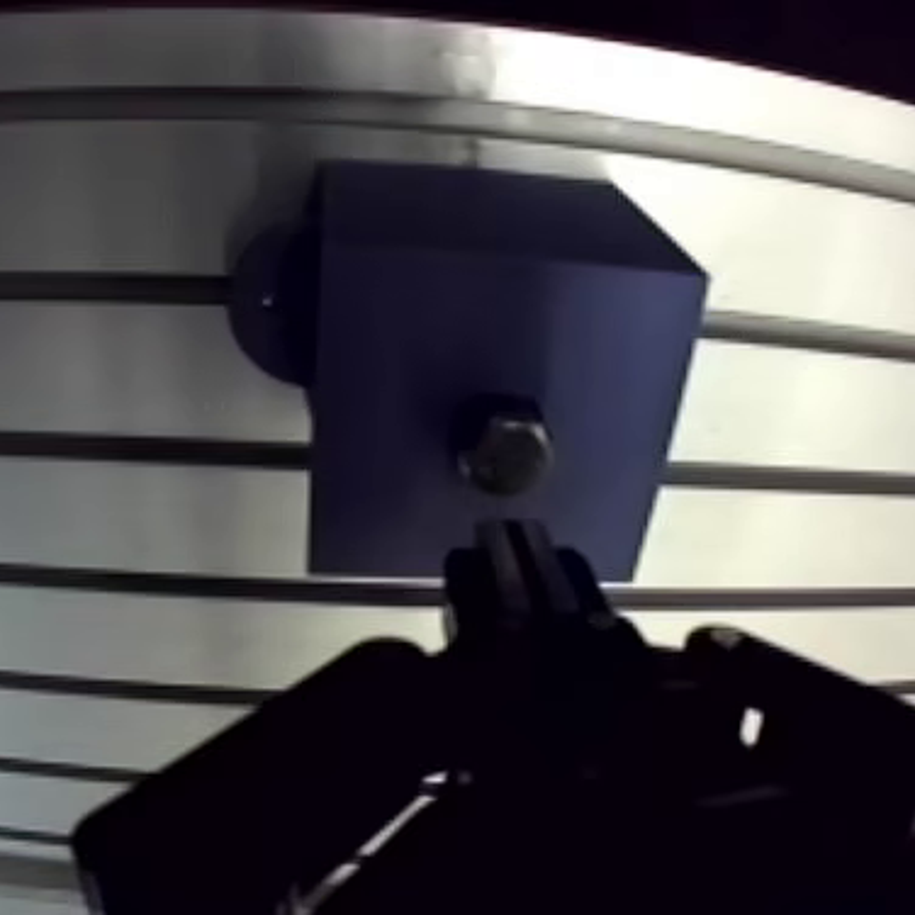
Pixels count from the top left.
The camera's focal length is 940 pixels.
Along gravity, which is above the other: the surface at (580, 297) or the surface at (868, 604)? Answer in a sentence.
It's the surface at (580, 297).
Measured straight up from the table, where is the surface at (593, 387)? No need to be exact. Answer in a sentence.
Its height is 0.07m.
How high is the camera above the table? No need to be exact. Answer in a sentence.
The camera is at 0.23m.
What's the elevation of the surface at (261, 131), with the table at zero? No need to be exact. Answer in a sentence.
Its height is 0.00m.
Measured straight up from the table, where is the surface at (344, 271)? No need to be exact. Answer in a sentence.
It's 0.07m up.
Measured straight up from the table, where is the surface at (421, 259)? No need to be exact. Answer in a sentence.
Its height is 0.07m.
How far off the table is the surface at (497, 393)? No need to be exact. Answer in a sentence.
Its height is 0.07m.
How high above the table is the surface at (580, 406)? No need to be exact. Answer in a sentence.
It's 0.07m up.
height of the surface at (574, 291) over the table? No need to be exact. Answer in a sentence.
Its height is 0.07m.
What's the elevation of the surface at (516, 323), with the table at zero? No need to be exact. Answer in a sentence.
It's 0.07m up.
